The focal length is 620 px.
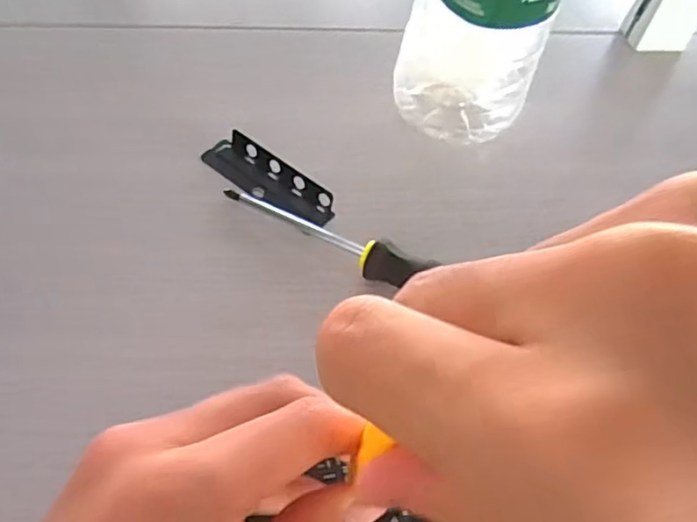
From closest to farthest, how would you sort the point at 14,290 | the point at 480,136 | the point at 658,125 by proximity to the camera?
1. the point at 14,290
2. the point at 480,136
3. the point at 658,125

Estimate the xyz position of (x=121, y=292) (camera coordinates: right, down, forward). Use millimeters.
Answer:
(-122, 17, 324)

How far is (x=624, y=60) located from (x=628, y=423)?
51.0 centimetres

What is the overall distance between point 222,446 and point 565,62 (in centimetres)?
44.9

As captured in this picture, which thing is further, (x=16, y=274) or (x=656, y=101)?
(x=656, y=101)

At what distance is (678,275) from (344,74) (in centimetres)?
41.1

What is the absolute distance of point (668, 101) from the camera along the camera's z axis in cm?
50.1

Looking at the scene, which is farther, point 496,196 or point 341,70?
point 341,70

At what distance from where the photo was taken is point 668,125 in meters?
0.490

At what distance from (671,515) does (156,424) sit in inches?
5.03

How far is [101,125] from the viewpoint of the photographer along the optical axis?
405 mm

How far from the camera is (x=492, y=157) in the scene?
0.431 m

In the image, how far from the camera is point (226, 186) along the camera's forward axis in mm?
375

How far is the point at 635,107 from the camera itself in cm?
48.7

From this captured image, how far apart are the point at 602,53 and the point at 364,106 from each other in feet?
0.678

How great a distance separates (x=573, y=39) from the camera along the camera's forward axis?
1.717 ft

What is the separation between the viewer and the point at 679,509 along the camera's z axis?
0.069 metres

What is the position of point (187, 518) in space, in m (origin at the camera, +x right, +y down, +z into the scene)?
(-0.035, 0.056, 0.132)

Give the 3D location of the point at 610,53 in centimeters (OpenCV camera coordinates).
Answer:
(20.5, -16.4, 51.3)

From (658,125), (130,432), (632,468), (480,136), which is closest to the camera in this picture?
(632,468)

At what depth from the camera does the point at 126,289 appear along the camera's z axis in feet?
1.068

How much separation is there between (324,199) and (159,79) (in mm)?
157

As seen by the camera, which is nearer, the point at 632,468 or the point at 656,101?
the point at 632,468
